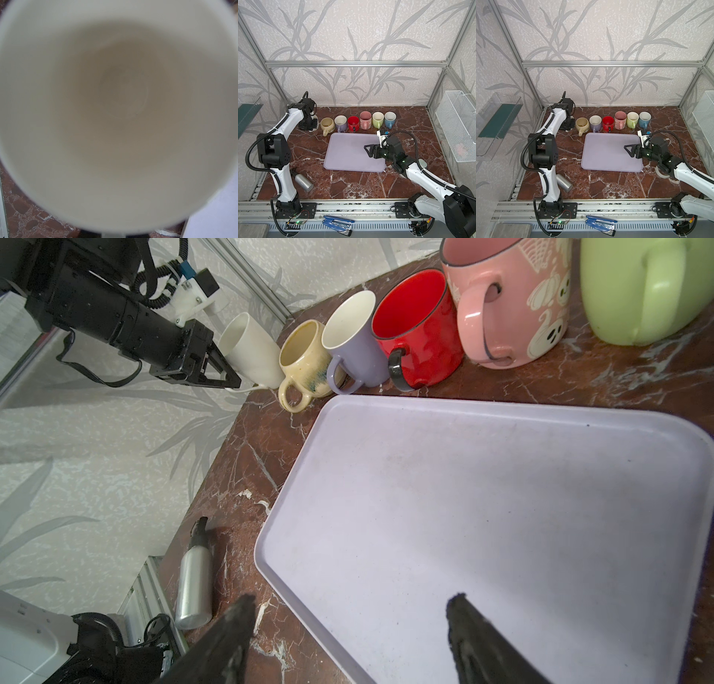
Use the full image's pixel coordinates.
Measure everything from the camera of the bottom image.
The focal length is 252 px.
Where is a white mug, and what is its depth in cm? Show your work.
Location: (251, 350)
Edges: (228, 362), (276, 344)
Span in the image = sqrt((276 - 228)^2 + (362 - 344)^2) = 51 px
Actual span: about 8.2 cm
Depth = focal length * actual span / span in the image = 252 * 8.2 / 51 = 40.5 cm
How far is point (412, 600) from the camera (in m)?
0.226
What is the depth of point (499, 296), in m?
0.191
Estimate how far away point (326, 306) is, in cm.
59.7
